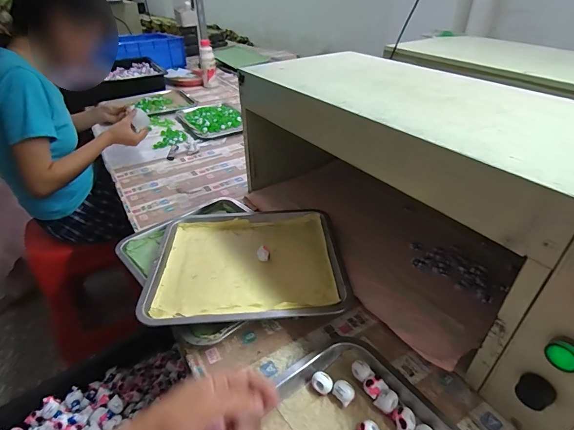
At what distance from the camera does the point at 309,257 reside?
584 mm

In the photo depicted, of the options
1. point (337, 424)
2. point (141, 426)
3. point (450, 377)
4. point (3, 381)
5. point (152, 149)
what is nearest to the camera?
point (141, 426)

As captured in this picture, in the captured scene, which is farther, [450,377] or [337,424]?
[450,377]

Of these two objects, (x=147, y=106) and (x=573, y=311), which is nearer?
(x=573, y=311)

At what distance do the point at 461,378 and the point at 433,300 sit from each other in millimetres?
117

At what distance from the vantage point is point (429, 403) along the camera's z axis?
403mm

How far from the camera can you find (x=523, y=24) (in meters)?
1.73

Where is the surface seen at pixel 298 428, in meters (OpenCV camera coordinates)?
(0.013, 0.243, 0.390)

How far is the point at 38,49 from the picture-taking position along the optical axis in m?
0.93

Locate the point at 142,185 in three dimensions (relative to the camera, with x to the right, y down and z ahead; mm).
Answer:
(-356, -74, 843)

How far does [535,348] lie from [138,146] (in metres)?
0.99

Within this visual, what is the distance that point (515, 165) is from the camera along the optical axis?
12.38 inches

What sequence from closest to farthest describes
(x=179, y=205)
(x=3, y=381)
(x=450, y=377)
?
(x=450, y=377)
(x=179, y=205)
(x=3, y=381)

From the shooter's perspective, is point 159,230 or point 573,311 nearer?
point 573,311

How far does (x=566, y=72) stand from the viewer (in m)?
0.61

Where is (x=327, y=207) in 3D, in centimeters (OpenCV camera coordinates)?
(8.9, -1.6, 75.1)

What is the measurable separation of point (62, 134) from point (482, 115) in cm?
95.7

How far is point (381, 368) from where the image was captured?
438 millimetres

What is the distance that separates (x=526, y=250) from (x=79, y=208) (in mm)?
1045

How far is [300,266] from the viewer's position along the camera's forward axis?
56.9 cm

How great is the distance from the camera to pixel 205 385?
30.8cm

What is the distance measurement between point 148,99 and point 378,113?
1.23m

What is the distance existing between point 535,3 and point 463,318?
193.4 cm
